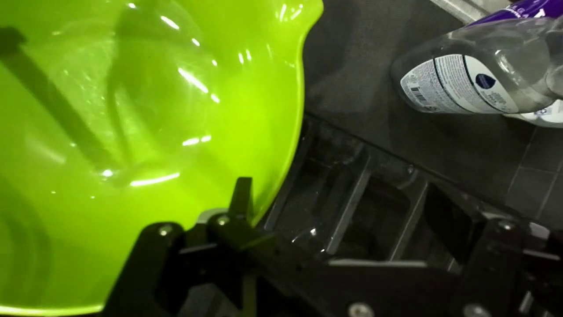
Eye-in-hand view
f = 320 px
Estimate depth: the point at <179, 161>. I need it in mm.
approx. 222 millimetres
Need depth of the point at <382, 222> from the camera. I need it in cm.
approx. 31.0 centimetres
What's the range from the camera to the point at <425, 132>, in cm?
approx. 38.9 centimetres
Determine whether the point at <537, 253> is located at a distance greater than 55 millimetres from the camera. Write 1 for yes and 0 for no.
1
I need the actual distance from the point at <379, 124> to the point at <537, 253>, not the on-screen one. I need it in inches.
approx. 10.8 inches
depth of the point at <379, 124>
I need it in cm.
approx. 37.4 centimetres
